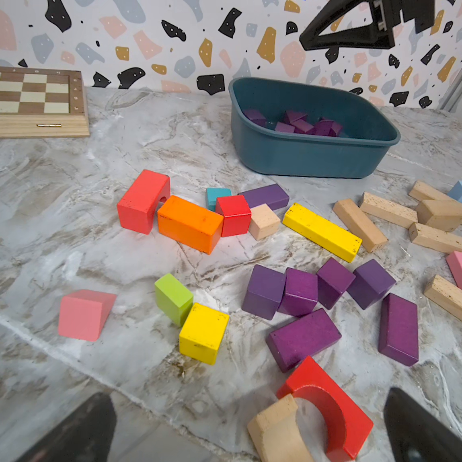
**I want a half-size crop that includes the yellow bar near (317, 228). Which half do I discard, right or left?**
Left.

**A scanner reads this picture one horizontal line at a time, beginning with the top line. Which of the purple bar near (303, 337) or the yellow bar near (317, 228) does it reach first?**
The yellow bar.

